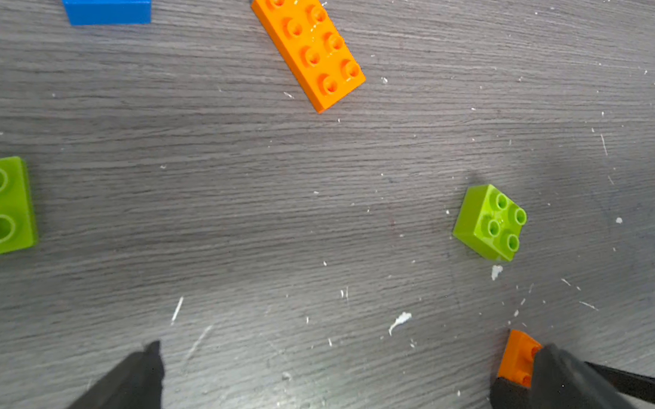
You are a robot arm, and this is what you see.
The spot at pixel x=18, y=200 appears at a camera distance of 149 millimeters.
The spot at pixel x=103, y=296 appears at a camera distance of 167 millimeters.
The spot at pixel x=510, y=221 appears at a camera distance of 236 millimeters.
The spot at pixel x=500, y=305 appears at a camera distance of 253 millimeters.
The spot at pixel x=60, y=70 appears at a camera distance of 164 millimeters.
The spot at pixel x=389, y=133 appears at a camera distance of 229 millimeters.
